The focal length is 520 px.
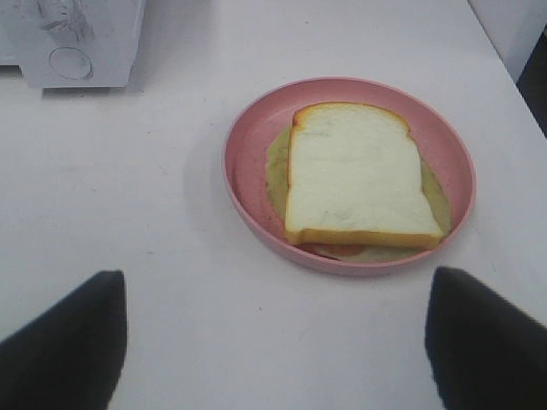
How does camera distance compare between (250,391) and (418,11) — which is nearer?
(250,391)

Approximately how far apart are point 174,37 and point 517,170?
1.253 feet

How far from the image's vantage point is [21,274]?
39.8 cm

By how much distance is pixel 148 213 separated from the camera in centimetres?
43.4

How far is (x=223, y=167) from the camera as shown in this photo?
1.387 ft

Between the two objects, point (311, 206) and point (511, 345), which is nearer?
point (511, 345)

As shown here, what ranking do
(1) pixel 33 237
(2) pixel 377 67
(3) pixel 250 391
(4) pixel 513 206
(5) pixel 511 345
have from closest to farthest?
(5) pixel 511 345
(3) pixel 250 391
(1) pixel 33 237
(4) pixel 513 206
(2) pixel 377 67

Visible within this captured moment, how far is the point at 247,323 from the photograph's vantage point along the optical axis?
37.9cm

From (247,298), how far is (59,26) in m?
0.27

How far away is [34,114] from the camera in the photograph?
0.50 m

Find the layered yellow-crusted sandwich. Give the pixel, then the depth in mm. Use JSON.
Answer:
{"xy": [363, 176], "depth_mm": 397}

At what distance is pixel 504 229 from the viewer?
437 mm

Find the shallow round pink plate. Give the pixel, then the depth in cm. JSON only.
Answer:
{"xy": [245, 185], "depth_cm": 44.4}

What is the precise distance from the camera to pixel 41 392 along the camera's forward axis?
8.1 cm

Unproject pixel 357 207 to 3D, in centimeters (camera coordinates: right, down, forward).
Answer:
(6.1, 0.1, 38.0)

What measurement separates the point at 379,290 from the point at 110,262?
0.20m

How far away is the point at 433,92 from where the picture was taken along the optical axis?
538 mm

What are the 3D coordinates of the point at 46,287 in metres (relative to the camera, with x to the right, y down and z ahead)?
(-0.166, 0.060, 0.392)

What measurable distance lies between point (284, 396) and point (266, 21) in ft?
1.40
